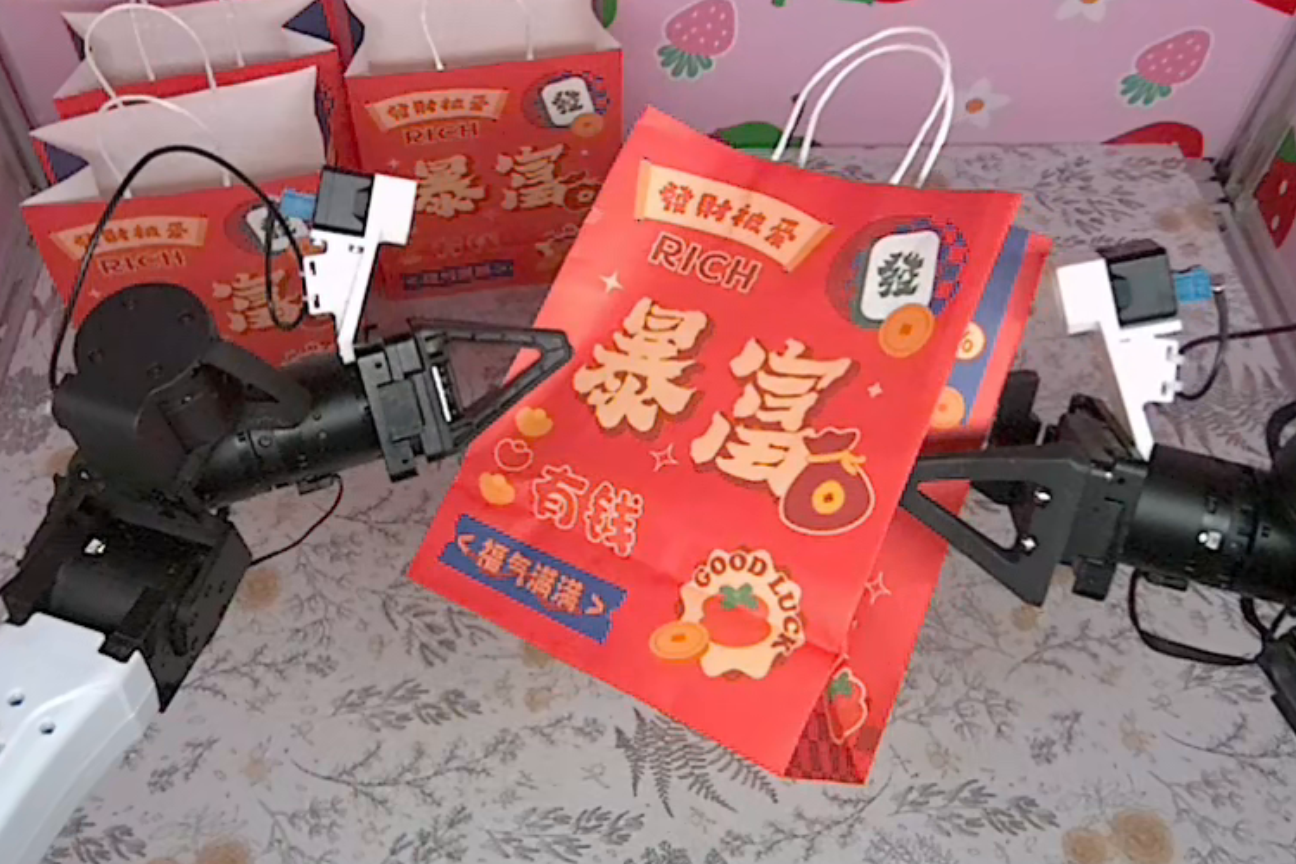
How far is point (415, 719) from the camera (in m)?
0.897
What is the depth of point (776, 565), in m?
0.530
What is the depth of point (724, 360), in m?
0.600
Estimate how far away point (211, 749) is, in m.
0.883
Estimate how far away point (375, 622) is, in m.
0.940
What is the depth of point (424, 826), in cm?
84.8
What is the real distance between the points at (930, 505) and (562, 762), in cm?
45.0
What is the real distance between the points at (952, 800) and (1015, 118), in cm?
66.9
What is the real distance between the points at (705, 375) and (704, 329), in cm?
2.5
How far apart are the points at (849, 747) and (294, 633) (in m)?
0.496
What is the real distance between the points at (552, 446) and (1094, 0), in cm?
78.0
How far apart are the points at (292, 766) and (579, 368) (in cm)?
42.8
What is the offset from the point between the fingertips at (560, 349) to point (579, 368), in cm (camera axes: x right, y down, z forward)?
0.9, 0.9, -0.1
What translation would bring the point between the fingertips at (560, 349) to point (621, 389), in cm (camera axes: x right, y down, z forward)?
3.0, 1.9, -1.6
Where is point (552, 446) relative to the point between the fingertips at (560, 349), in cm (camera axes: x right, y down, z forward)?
-0.4, 4.6, -1.7
